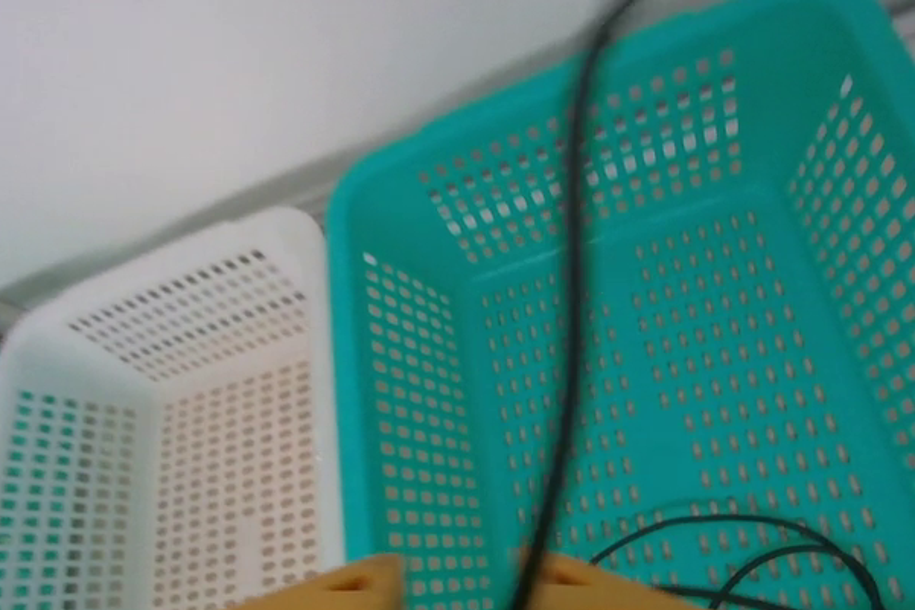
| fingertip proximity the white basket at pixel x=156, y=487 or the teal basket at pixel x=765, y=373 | the teal basket |
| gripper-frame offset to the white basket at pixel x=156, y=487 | left by 226 mm; down by 211 mm; forward by 282 mm |
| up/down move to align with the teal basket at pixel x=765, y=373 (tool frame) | down by 71 mm |
